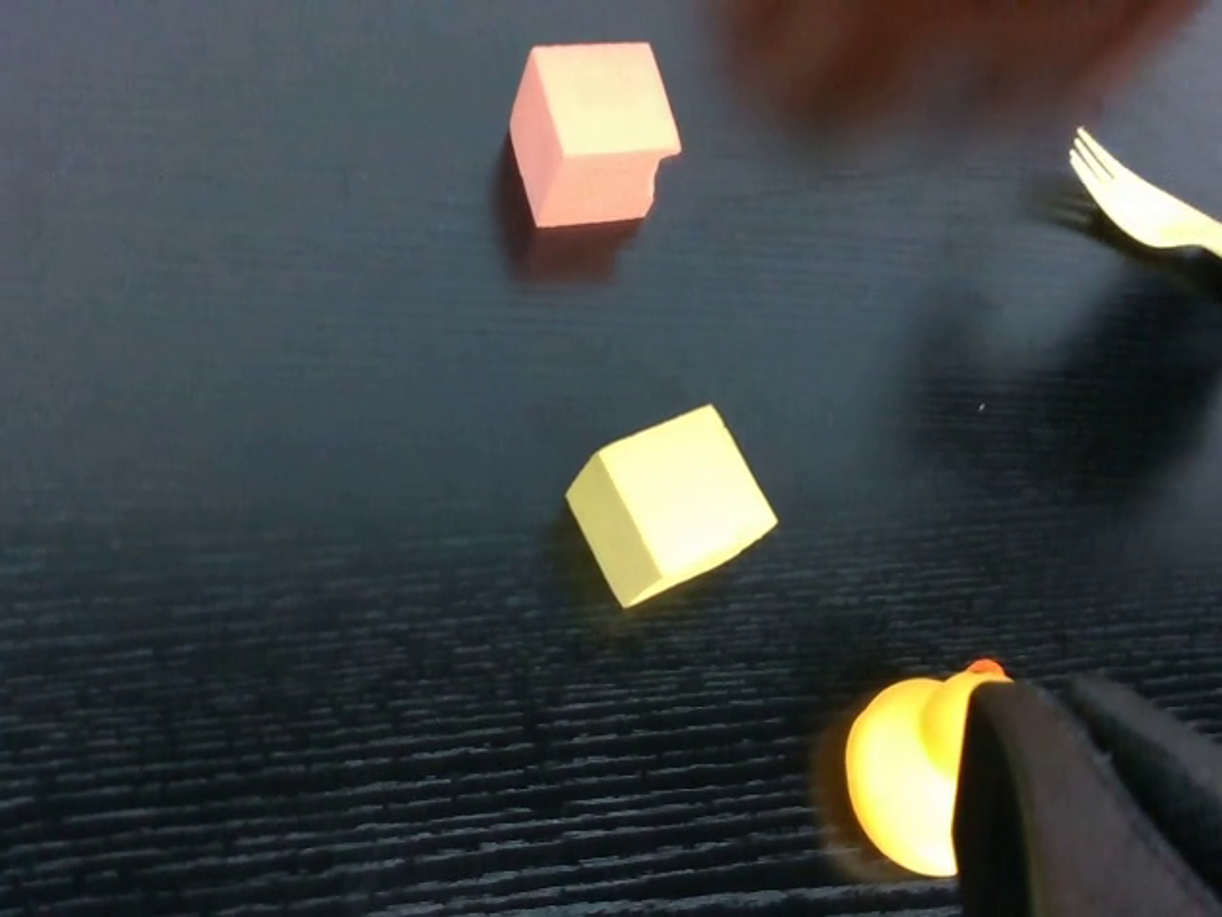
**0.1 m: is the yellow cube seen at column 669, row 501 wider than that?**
no

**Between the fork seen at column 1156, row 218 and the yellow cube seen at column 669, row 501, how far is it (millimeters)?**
I get 254 mm.

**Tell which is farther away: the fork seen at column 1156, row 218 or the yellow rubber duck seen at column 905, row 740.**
It would be the fork.

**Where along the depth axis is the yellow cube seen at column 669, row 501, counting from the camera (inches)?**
Roughly 11.6 in from the viewpoint.

